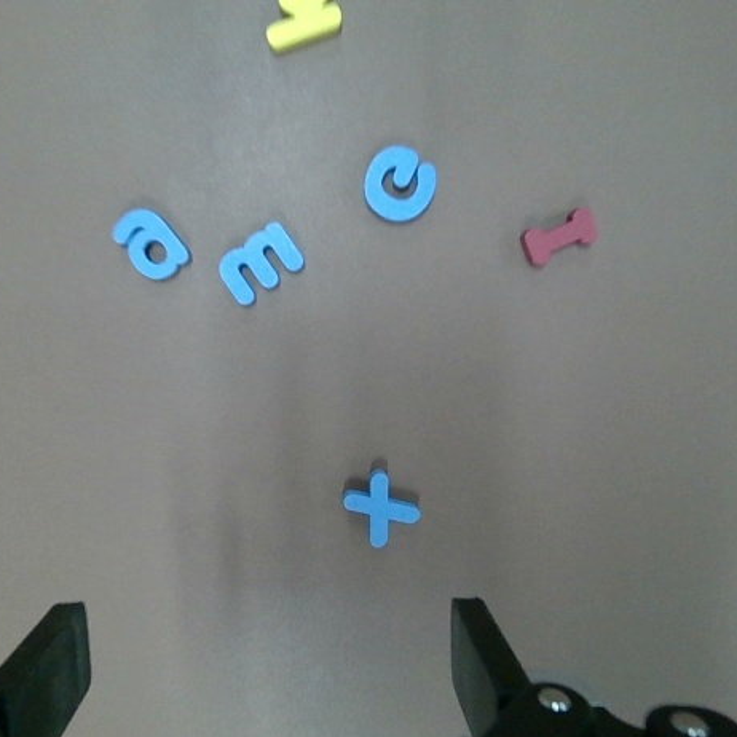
After spinning the image half a turn, is the dark red letter on the right-hand side?
Answer: no
Turn the picture a quarter turn clockwise: would the dark red letter be below or above the cross?
Answer: below
On a round trip from its current spot to the cross and back, does the gripper's outbound leg head left in the camera view?
Answer: no
